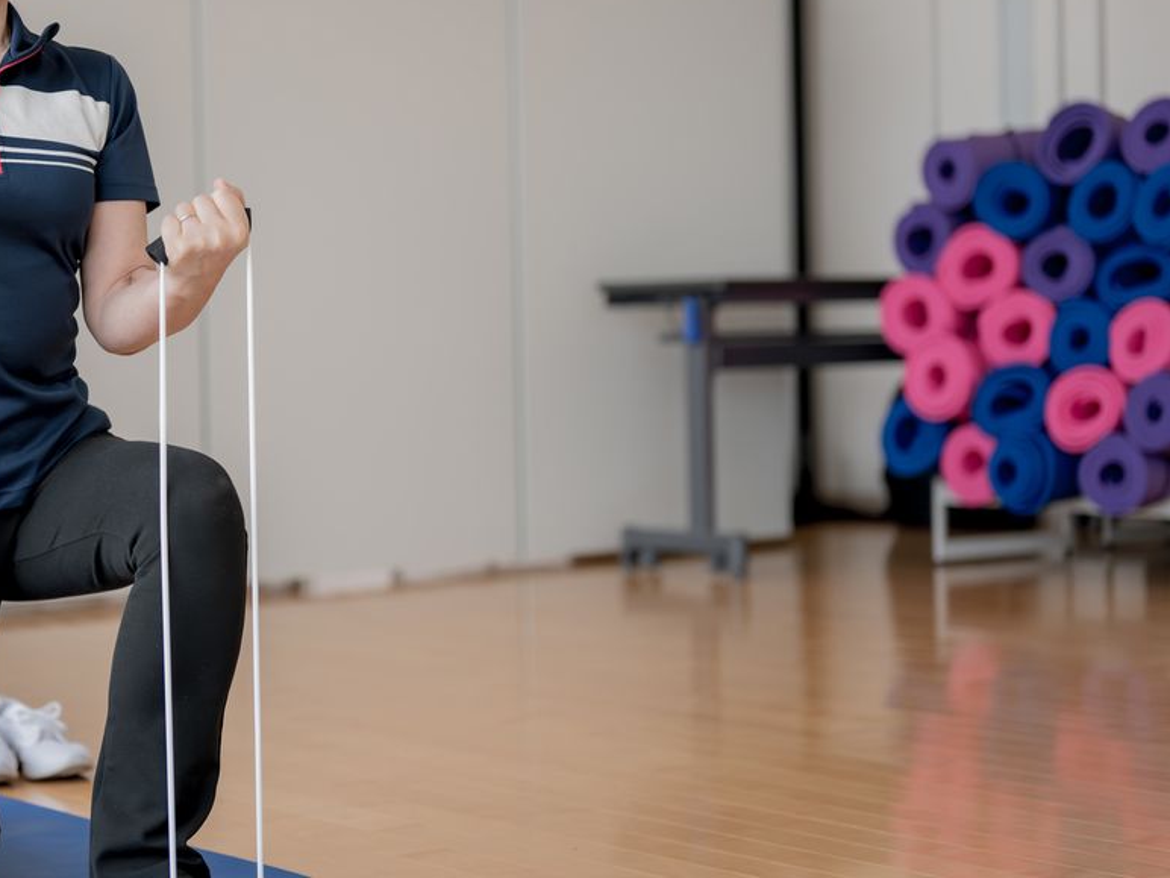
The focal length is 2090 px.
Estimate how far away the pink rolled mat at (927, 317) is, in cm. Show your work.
Opposite edges: (888, 346), (966, 312)
True size ≈ 22.7 cm
Size in pixels = sqrt((966 - 888)^2 + (346 - 312)^2) = 85 px
Depth = focal length * true size / size in pixels = 2090 * 22.7 / 85 = 558.2 cm
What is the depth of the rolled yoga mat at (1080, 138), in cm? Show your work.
Opposite edges: (1037, 143), (1118, 143)
True size ≈ 19.8 cm
Size in pixels = 1118 - 1037 = 81 px
Depth = focal length * true size / size in pixels = 2090 * 19.8 / 81 = 510.9 cm
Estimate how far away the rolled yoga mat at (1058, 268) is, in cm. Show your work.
Opposite edges: (1059, 225), (1059, 302)
True size ≈ 19.1 cm
Size in pixels = 302 - 225 = 77 px
Depth = focal length * true size / size in pixels = 2090 * 19.1 / 77 = 518.4 cm
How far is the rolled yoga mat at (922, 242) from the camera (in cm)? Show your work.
Opposite edges: (939, 207), (902, 269)
True size ≈ 19.3 cm
Size in pixels = sqrt((939 - 902)^2 + (269 - 207)^2) = 72 px
Depth = focal length * true size / size in pixels = 2090 * 19.3 / 72 = 560.2 cm
